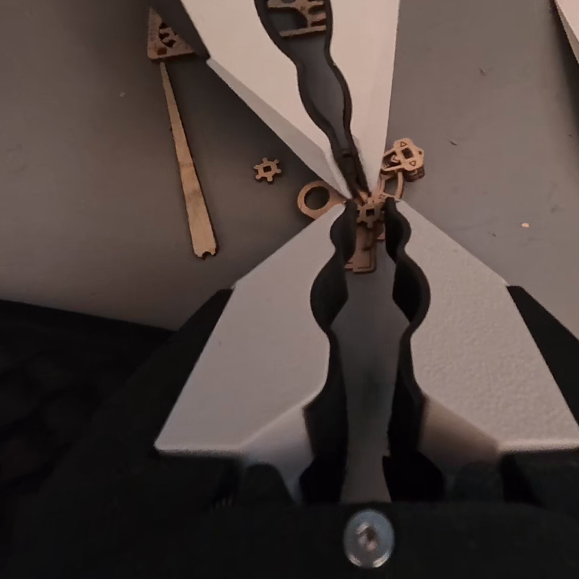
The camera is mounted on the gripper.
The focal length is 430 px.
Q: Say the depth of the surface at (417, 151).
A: Roughly 6.2 in from the viewpoint.
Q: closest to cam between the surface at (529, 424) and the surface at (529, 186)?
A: Going with the surface at (529, 424).
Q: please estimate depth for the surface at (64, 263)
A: It's 7.5 in away.
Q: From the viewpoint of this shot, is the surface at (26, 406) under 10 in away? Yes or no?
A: Yes
